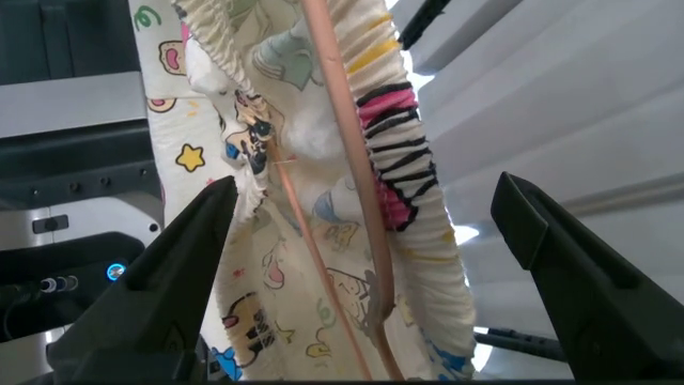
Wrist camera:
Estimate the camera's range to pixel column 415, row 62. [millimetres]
1289 mm.

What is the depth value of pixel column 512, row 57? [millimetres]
944 mm.

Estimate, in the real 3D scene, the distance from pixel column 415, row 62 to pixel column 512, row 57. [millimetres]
411 mm.

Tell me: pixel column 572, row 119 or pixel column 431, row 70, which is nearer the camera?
Pixel column 572, row 119.

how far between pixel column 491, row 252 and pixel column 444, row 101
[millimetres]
529 mm.

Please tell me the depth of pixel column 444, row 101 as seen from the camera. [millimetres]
1187 mm.

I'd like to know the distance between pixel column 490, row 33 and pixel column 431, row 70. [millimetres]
271 mm.

